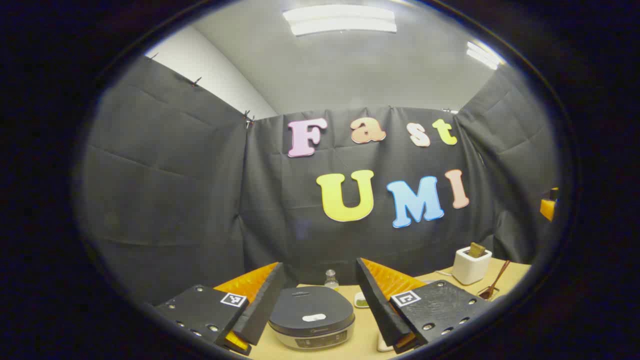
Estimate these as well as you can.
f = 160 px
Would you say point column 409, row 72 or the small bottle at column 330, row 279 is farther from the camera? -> Point column 409, row 72
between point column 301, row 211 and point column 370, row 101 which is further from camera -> Point column 370, row 101
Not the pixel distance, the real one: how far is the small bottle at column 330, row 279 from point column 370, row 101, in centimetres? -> Approximately 286.1 centimetres
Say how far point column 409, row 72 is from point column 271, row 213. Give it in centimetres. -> Approximately 267.8 centimetres
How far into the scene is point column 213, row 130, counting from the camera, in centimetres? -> Approximately 84.7 centimetres
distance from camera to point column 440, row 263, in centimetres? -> Approximately 67.2 centimetres
